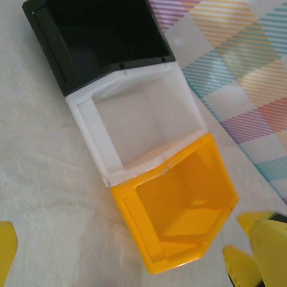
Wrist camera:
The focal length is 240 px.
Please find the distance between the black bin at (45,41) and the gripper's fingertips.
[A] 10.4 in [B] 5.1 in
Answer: A
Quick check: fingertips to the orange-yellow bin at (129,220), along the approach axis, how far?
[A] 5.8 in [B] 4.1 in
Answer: A
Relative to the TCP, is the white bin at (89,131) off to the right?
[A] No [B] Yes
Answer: A
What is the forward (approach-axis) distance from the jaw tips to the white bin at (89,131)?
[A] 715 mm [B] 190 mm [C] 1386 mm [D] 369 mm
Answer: B
